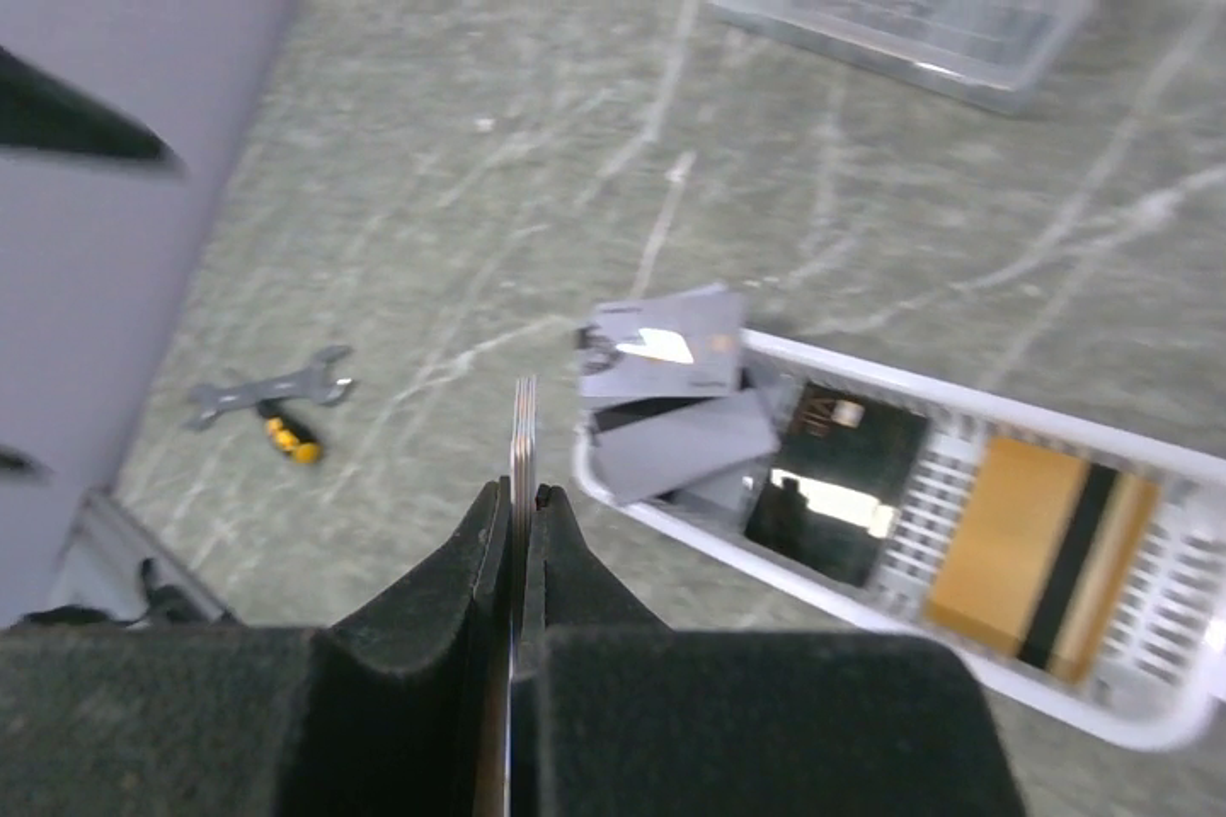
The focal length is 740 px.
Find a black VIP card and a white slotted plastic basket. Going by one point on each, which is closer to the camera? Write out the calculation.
Black VIP card: at (830, 501), depth ≈ 35.0 cm
White slotted plastic basket: at (1165, 673), depth ≈ 28.1 cm
Comparison: 28.1 < 35.0
Closer to the camera: white slotted plastic basket
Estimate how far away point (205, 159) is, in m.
0.755
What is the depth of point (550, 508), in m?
0.126
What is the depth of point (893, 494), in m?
0.339
